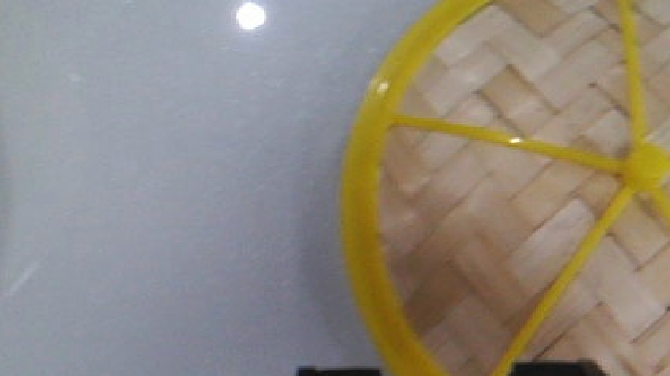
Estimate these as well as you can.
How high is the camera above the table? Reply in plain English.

It's 31.0 centimetres up.

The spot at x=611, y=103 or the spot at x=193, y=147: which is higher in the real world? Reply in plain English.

The spot at x=611, y=103 is higher.

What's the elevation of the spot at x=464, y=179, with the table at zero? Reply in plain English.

Its height is 3.1 centimetres.

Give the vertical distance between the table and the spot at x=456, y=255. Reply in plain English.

It's 3.0 centimetres up.

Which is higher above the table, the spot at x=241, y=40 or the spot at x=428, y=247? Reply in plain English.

It's the spot at x=428, y=247.

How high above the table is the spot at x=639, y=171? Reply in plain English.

It's 4.3 centimetres up.

